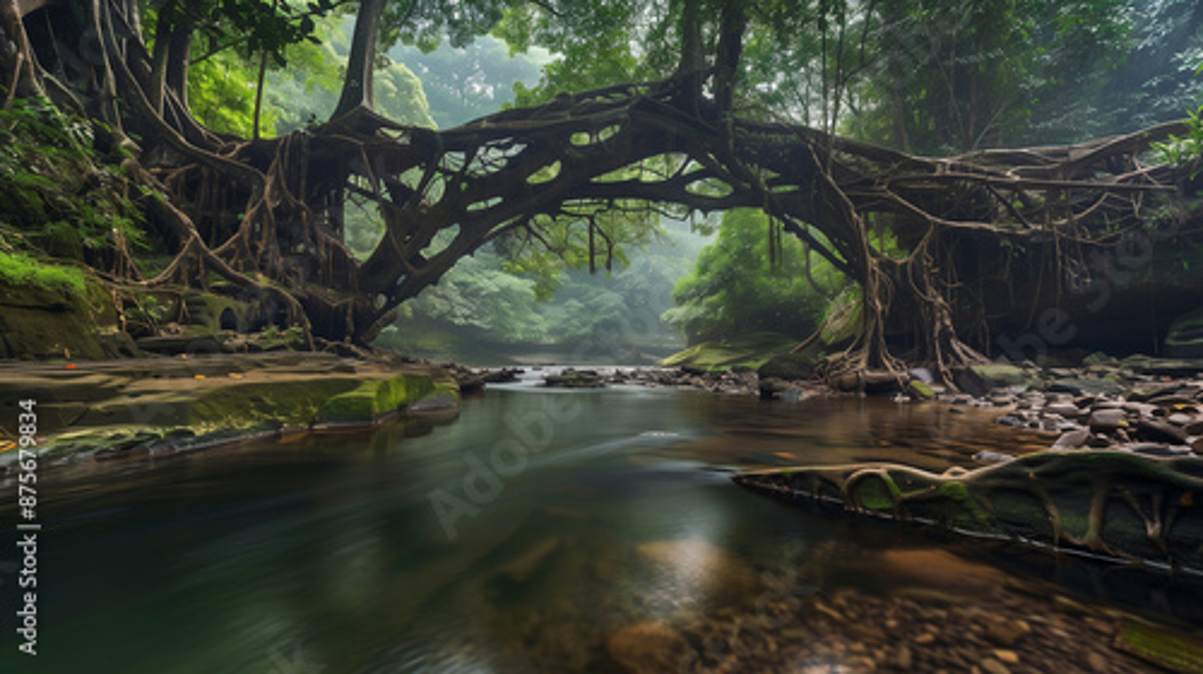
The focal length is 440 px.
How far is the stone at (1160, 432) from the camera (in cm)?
324.8
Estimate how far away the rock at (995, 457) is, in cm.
342.3
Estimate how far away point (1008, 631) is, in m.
1.479
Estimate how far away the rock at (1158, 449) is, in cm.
244.9
